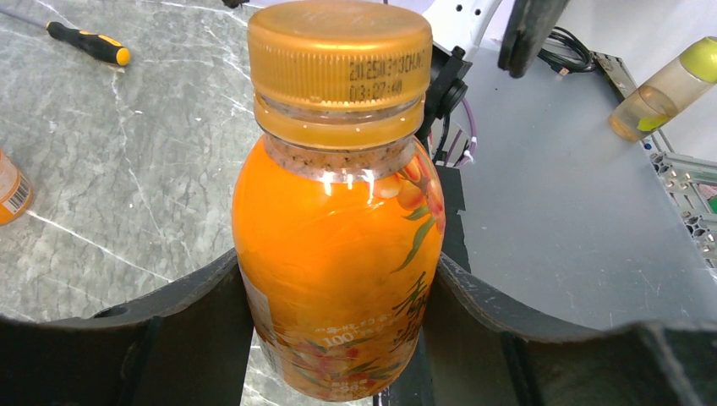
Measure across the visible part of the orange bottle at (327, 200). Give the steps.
True size ~ 5.5 cm
Endpoints: (232, 200), (443, 200)
Size in pixels = 443 - 232 = 211 px
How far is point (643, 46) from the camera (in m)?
0.817
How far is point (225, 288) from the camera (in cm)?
10.0
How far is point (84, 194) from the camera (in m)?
0.364
